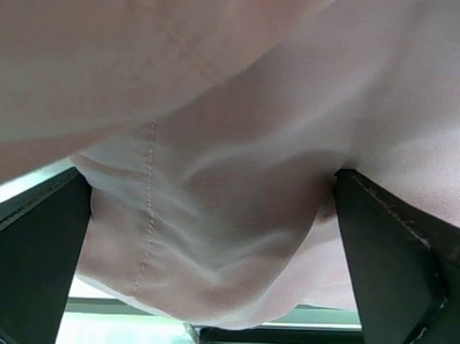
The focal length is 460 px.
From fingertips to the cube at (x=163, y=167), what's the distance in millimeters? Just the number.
No cube in this image.
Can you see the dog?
No.
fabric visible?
Yes.
